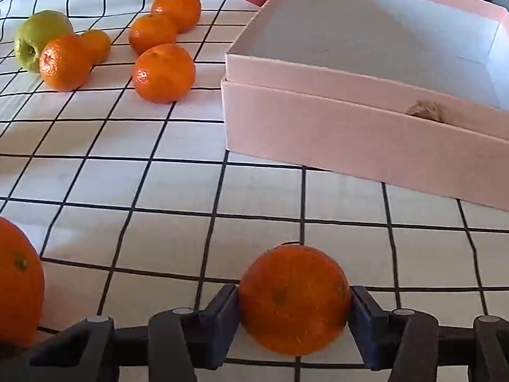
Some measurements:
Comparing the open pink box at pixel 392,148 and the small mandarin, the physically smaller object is the small mandarin.
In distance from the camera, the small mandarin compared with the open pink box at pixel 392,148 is closer.
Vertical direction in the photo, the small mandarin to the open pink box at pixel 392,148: up.
